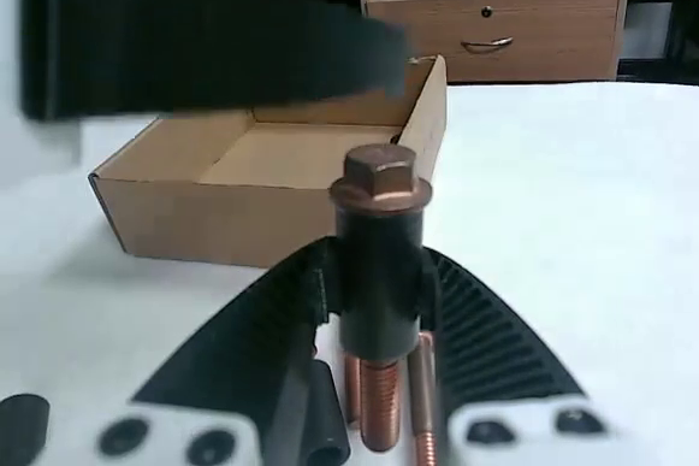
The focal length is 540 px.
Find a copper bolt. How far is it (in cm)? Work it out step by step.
Location: (380, 388)
Edges: (361, 406), (400, 406)
Size in pixels = 400 - 361 = 39 px
Actual size ≈ 1.1 cm
Distance = focal length · actual size / size in pixels = 540 · 1.1 / 39 = 15.2 cm
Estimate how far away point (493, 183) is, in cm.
32.1
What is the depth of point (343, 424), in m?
0.19
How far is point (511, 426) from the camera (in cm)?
7.5
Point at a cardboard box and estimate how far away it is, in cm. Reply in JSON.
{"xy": [223, 188], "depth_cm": 24.8}
